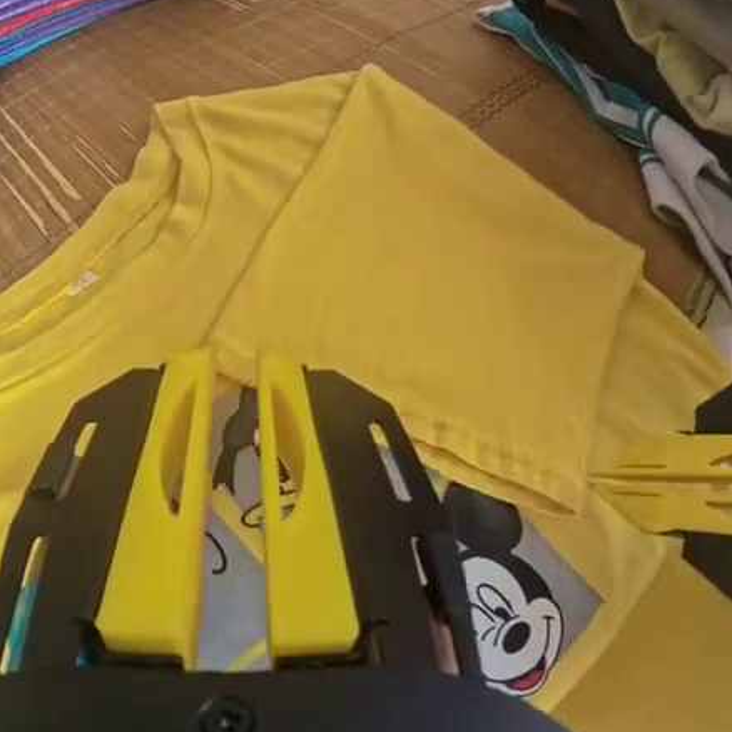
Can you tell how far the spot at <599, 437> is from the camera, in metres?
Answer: 0.253 m
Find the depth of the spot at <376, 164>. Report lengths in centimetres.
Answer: 28.9 cm
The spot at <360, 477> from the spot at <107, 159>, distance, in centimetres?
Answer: 30.6 cm
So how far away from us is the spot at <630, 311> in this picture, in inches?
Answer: 11.2 in
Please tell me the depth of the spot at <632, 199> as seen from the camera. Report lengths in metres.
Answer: 0.346 m
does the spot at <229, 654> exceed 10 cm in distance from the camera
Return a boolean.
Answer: true
